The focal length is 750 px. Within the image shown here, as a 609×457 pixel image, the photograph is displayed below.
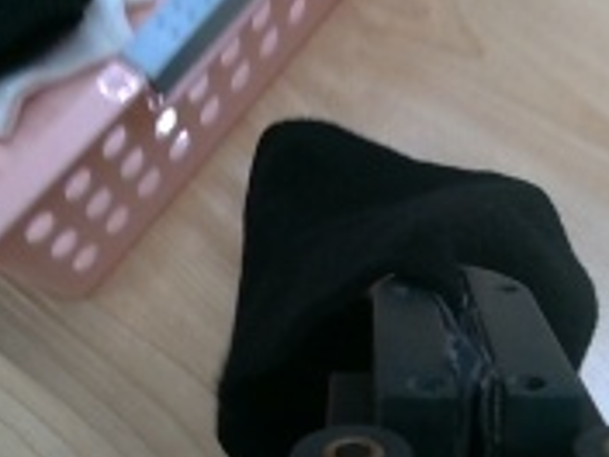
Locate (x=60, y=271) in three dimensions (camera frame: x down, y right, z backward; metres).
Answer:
(0.013, -0.072, -0.231)

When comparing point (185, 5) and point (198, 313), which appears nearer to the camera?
point (185, 5)

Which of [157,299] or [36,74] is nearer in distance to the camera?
[157,299]

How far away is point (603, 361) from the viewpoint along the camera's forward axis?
8.90 inches

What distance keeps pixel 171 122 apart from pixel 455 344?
15.8 cm

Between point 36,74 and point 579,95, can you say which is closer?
point 579,95

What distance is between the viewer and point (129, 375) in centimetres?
24.8

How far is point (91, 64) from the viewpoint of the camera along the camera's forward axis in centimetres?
27.9

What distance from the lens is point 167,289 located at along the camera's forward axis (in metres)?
0.26

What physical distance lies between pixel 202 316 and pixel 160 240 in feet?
0.10

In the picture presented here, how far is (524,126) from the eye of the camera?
0.26 metres

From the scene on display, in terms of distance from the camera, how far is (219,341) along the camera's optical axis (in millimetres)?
248

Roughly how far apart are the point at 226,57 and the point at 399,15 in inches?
2.92

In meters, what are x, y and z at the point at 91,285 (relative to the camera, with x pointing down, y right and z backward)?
(0.019, -0.068, -0.253)

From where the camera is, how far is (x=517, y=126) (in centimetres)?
25.5

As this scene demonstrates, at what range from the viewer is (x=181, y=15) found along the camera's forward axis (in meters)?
0.19

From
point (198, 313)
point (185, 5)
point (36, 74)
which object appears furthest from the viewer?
point (36, 74)

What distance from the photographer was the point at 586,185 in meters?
0.24

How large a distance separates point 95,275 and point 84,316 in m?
0.02

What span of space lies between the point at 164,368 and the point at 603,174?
15.9cm

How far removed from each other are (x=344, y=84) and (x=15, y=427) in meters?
0.16

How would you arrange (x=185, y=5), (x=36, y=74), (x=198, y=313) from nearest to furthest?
(x=185, y=5)
(x=198, y=313)
(x=36, y=74)

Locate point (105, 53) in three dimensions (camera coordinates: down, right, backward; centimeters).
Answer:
(-6.1, -6.9, -27.9)
